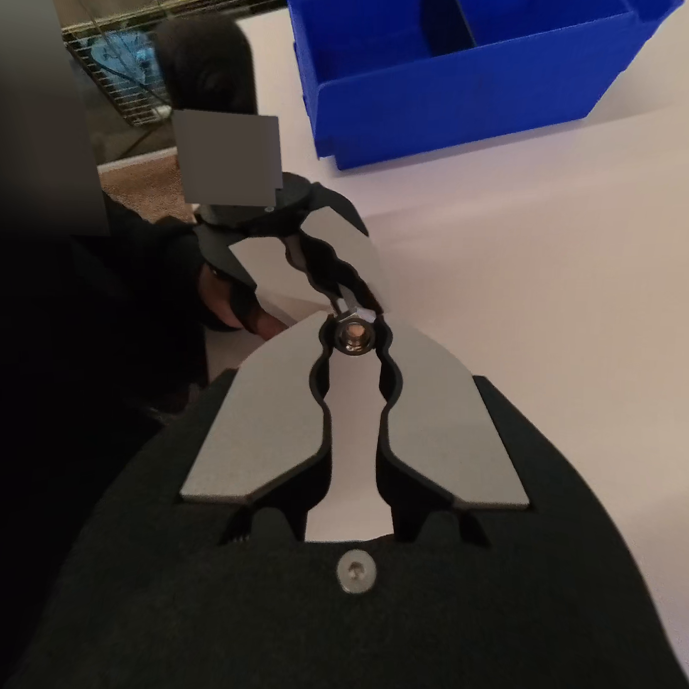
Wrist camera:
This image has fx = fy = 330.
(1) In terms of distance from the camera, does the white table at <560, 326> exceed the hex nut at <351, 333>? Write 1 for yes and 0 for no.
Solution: 1
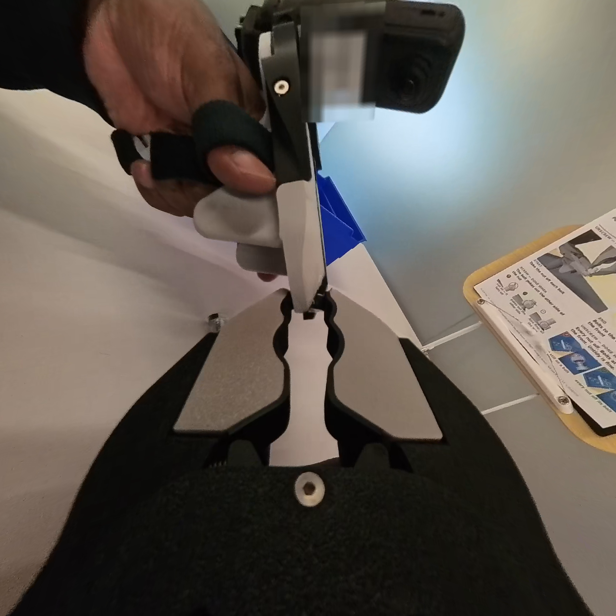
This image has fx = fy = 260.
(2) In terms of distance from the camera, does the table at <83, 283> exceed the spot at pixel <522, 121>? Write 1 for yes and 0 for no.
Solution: 0
